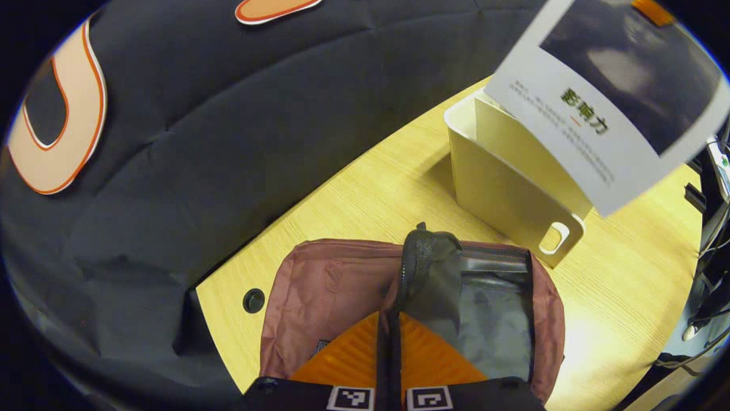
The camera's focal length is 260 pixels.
Checking: how far is point (217, 114) from my camera right now? Measure in m. Format: JSON
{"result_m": 0.278}

How far off is the maroon schoolbag at (333, 295) from the wooden table at (381, 187)? Measure in m. Format: JSON
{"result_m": 0.282}

What's the camera's distance to the wooden table at (381, 187)? Measure in m. Format: JSON
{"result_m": 0.519}

From where this photo was taken, how far away is the maroon schoolbag at (333, 295)? Measure in m. Format: JSON
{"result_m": 0.310}

Any idea how far the white bookshelf at (509, 190) is from point (368, 380)? Measure in m. Format: JSON
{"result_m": 0.305}

Which object lies further away from the lens, the white bookshelf at (509, 190) or point (201, 348)? Format: JSON
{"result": "point (201, 348)"}

Could you tell me how far apart point (218, 203) and point (179, 96) really are? Measure in m. Format: JSON
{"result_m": 0.212}

Where along the depth axis is point (179, 96), counting from the camera? Measure in m. Format: JSON
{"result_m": 0.224}

